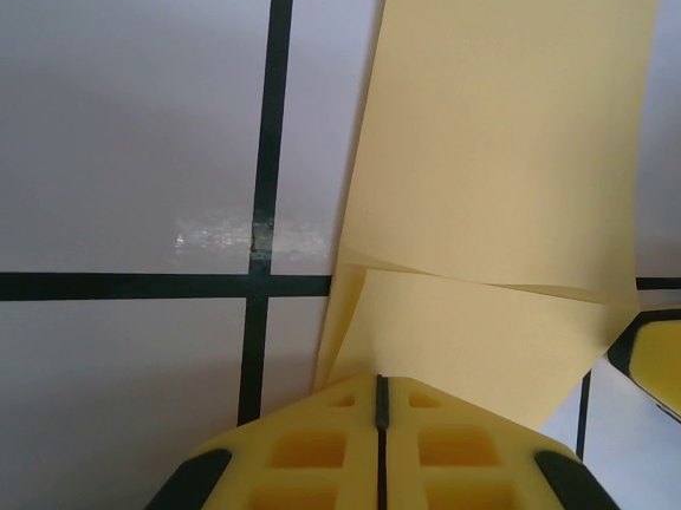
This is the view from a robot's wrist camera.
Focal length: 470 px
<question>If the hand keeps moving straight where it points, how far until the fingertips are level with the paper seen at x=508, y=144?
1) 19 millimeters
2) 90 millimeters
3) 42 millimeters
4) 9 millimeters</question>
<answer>3</answer>
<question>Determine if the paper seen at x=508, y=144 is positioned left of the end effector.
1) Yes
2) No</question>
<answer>2</answer>
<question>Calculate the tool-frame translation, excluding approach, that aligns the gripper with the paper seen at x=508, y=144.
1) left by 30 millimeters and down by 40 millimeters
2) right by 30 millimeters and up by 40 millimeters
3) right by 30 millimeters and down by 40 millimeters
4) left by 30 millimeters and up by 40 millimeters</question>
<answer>2</answer>
